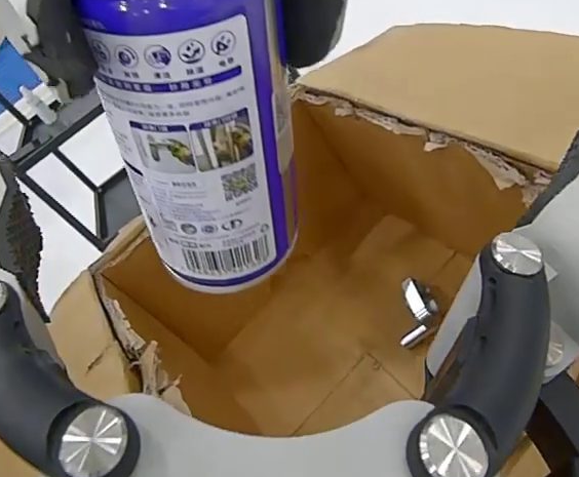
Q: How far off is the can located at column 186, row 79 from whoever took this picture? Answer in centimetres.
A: 11.6 cm.
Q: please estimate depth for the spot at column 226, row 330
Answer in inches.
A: 19.1 in.
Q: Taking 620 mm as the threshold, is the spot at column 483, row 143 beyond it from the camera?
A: No.
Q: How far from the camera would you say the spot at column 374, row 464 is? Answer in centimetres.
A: 6.4 cm.
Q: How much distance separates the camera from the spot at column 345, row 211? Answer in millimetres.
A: 501 mm.
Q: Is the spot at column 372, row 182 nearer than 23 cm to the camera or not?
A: No.
